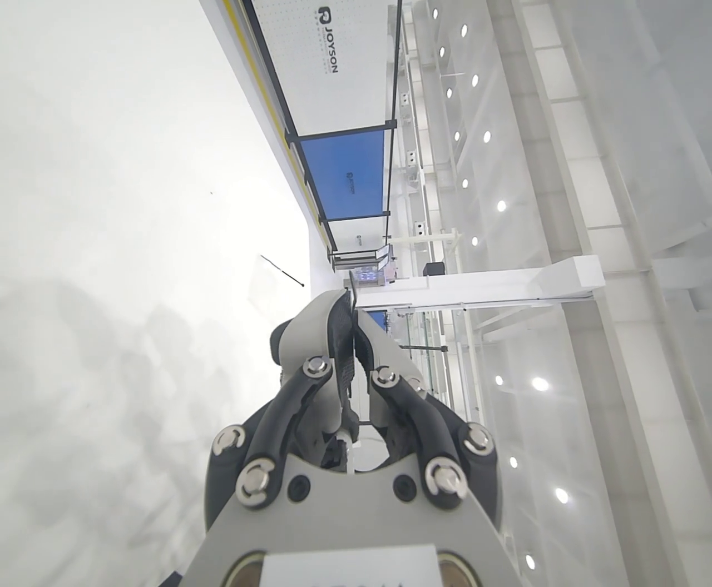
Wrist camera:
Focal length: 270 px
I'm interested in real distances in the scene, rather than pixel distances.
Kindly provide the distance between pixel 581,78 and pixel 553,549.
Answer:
It's about 656cm.
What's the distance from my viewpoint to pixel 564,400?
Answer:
It's roughly 347cm from the lens.
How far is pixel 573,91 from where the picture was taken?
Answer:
About 319cm.
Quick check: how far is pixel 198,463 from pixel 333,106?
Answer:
roughly 253cm
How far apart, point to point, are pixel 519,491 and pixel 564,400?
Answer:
Close to 208cm.
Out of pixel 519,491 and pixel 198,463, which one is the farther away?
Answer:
Pixel 519,491 sits farther back.
